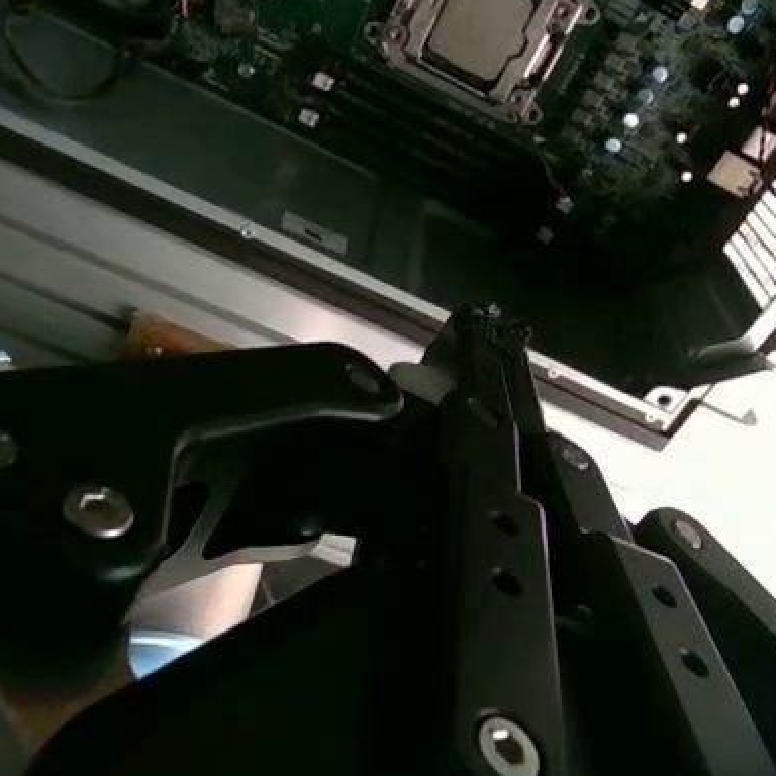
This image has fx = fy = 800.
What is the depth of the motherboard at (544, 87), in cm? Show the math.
Real size ≈ 28.7 cm
Edges: (213, 87), (768, 87)
Size in pixels = 768 − 213 = 555 px
Distance = focal length × real size / size in pixels = 800 × 28.7 / 555 = 41.4 cm
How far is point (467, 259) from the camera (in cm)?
41.8
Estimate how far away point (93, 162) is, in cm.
29.8
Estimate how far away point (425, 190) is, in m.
0.45
